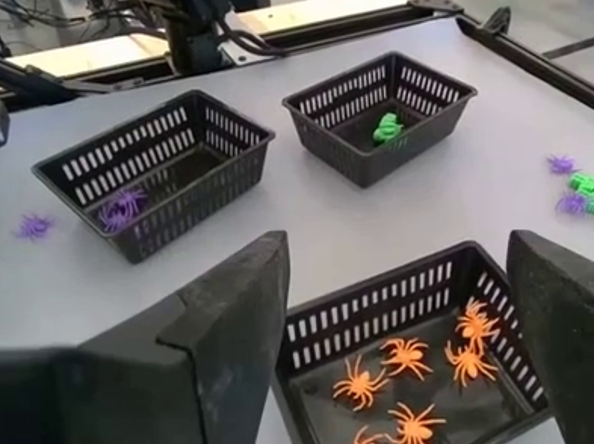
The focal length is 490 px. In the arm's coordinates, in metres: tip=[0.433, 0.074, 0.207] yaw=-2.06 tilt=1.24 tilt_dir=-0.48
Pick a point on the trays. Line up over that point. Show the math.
Trays: at (159, 168)
Where the gripper would land: below the picture
Offset right in the picture ≈ -0.195 m
Offset up in the picture ≈ 0.278 m
Picture right, in the arm's axes = (cos(yaw), sin(yaw)) = (cos(-2.06), sin(-2.06)) = (-0.470, -0.883)
Picture up, in the arm's axes = (-sin(yaw), cos(yaw)) = (0.883, -0.470)
Move = offset right × picture right + offset up × picture up = -0.195 × (-0.470, -0.883) + 0.278 × (0.883, -0.470) = (0.337, 0.042) m
Target = tip + move = (0.433, 0.074) + (0.337, 0.042) = (0.770, 0.116) m
Distance to move = √(0.337² + 0.042²) = 0.340 m
Already lined up (within 0.02 m)? 0.340 ≥ 0.02, so no
